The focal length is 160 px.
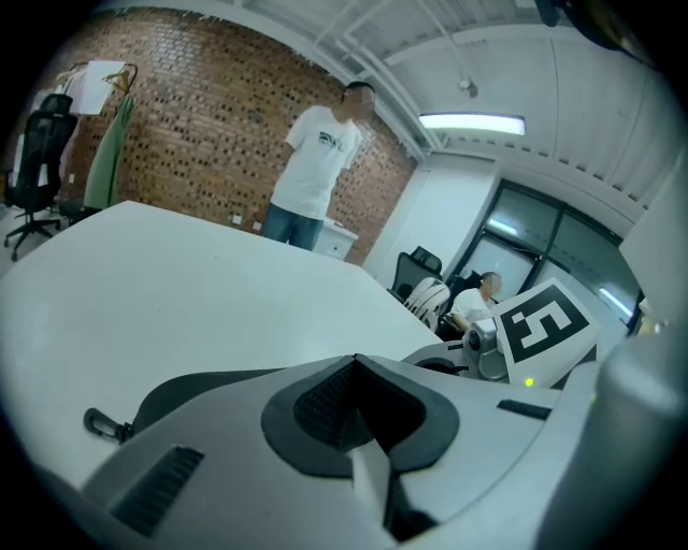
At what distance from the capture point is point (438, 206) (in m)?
2.075

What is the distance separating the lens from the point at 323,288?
0.358 meters

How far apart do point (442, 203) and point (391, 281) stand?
1370 mm

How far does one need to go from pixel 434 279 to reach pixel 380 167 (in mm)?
1912

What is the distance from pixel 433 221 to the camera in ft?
6.879

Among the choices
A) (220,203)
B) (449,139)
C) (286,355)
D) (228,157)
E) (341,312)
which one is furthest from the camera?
(449,139)

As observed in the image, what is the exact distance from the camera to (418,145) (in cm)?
221.8

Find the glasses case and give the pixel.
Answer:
(172, 393)

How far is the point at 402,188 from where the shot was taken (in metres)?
2.527

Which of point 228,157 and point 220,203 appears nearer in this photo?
point 228,157

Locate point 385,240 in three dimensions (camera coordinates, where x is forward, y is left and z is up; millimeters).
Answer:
(2674, -576, 587)

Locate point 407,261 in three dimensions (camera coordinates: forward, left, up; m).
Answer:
(1.445, -0.520, 0.123)

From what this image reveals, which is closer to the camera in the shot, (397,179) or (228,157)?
(228,157)

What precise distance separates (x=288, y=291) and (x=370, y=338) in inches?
6.57

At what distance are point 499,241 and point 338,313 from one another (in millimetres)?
2496

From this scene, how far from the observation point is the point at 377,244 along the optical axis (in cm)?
277.2

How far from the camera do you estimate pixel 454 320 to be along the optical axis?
129.9 cm

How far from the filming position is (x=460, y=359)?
0.387 ft
